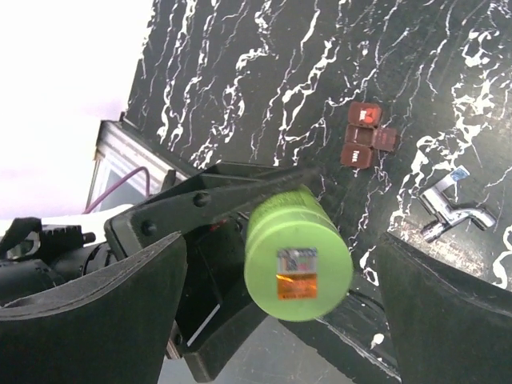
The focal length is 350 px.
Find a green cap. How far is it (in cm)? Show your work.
Pixel: (298, 254)
Edges: (247, 287), (337, 232)
Size in pixels = √((337 - 247)² + (287 - 232)²) = 105 px
Physical size ≈ 4.8 cm
Distance from the camera = focal length · physical size / size in pixels = 350 · 4.8 / 105 = 16.0 cm
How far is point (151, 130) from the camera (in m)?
0.695
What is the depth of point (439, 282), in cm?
9.1
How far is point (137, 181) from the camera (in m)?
0.732
